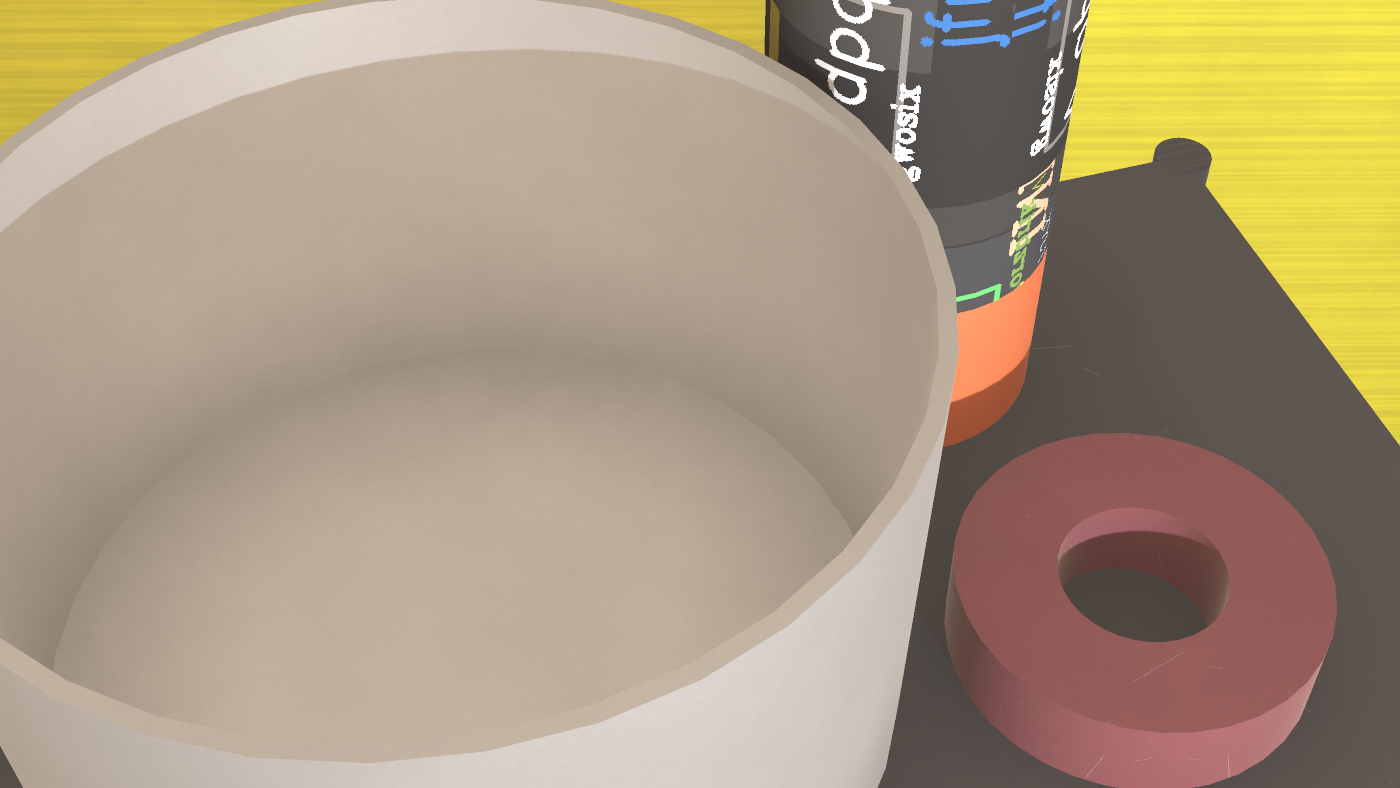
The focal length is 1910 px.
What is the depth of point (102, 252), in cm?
35.5
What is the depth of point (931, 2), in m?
0.322
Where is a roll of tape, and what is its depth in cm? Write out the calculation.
Location: (1105, 678)
Opposite edges: (955, 543), (1315, 679)
Size in pixels = sqrt((1315 - 955)^2 + (679 - 543)^2) = 385 px
Physical size ≈ 6.9 cm
Distance = focal length * physical size / size in pixels = 1910 * 6.9 / 385 = 34.2 cm
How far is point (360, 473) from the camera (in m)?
0.396
